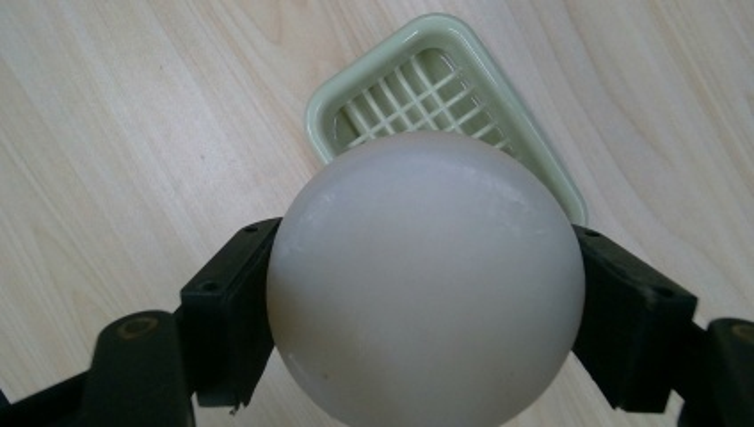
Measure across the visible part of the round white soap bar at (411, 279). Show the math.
Physical size ≈ 6.4 cm
Endpoints: (269, 279), (582, 279)
Size in the image = 582 - 269 = 313 px
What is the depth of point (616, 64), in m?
0.188
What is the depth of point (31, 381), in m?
0.220
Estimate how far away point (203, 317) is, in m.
0.066
